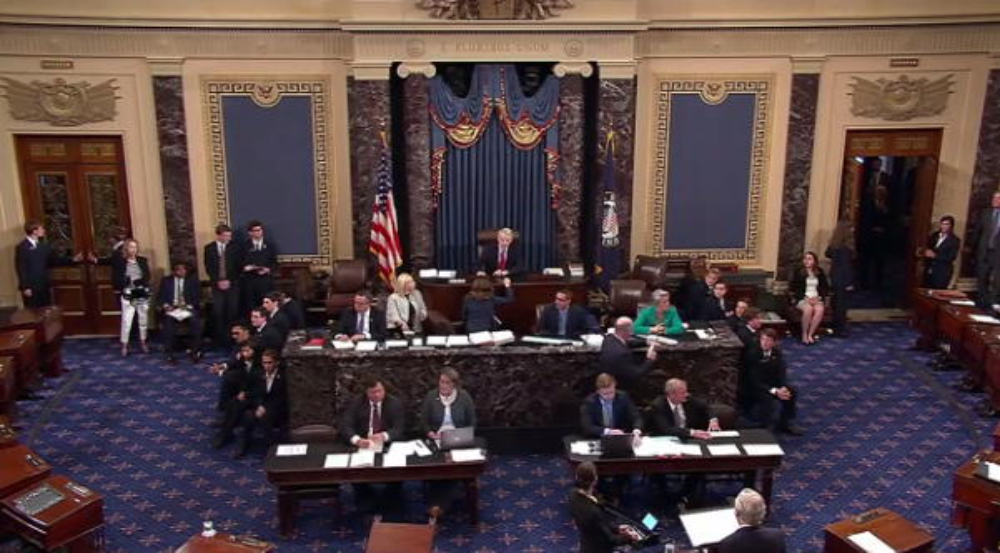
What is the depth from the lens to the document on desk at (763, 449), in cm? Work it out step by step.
Opposite edges: (743, 449), (782, 449)
Physical span parallel to the image plane ≈ 33.5 cm
Span in pixels = 782 - 743 = 39 px
Focal length ≈ 980 px
Depth = focal length · physical span / span in pixels = 980 · 33.5 / 39 = 841.8 cm
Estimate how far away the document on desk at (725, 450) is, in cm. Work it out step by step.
Opposite edges: (707, 450), (739, 449)
Physical span parallel to the image plane ≈ 26.9 cm
Span in pixels = √((739 - 707)² + (450 - 449)²) = 32 px
Depth = focal length · physical span / span in pixels = 980 · 26.9 / 32 = 823.8 cm
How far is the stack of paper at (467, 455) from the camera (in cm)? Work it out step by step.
Opposite edges: (450, 456), (484, 454)
Physical span parallel to the image plane ≈ 28.9 cm
Span in pixels = √((484 - 450)² + (456 - 454)²) = 34 px
Depth = focal length · physical span / span in pixels = 980 · 28.9 / 34 = 833.0 cm
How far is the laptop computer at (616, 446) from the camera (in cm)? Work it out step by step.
Opposite edges: (599, 445), (633, 445)
Physical span parallel to the image plane ≈ 28.6 cm
Span in pixels = 633 - 599 = 34 px
Depth = focal length · physical span / span in pixels = 980 · 28.6 / 34 = 824.4 cm
